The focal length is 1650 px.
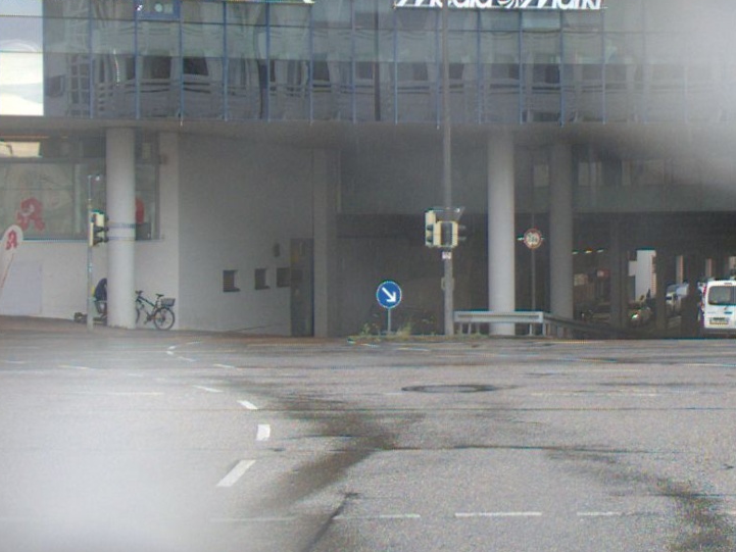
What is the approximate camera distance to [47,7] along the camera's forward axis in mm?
43885

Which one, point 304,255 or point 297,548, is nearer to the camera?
point 297,548

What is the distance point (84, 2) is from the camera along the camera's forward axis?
44.1 m

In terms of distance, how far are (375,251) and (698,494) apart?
185ft

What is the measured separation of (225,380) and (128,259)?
84.3ft

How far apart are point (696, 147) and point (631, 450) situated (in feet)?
148

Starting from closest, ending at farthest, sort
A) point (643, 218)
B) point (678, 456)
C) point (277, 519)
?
point (277, 519) → point (678, 456) → point (643, 218)

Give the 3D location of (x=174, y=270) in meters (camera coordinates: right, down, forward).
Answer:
(-5.80, -0.16, 50.13)

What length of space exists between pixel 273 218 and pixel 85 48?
44.9 feet

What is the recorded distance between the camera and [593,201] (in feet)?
189

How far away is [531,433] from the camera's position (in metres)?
14.1

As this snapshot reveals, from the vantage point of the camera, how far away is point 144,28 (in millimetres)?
44515

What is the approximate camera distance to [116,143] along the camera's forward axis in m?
47.5

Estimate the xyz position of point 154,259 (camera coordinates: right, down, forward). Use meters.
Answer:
(-6.36, -0.47, 49.93)

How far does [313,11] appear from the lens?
151ft

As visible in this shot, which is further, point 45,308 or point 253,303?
point 253,303

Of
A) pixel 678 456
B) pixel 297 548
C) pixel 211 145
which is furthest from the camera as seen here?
pixel 211 145

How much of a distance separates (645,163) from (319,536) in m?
49.5

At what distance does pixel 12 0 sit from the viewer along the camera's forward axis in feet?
143

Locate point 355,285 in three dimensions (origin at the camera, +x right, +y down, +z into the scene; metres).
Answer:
(-0.45, 0.33, 64.39)

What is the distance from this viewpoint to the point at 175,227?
50099mm

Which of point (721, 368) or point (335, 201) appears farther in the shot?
point (335, 201)

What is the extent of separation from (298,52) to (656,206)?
54.6 feet
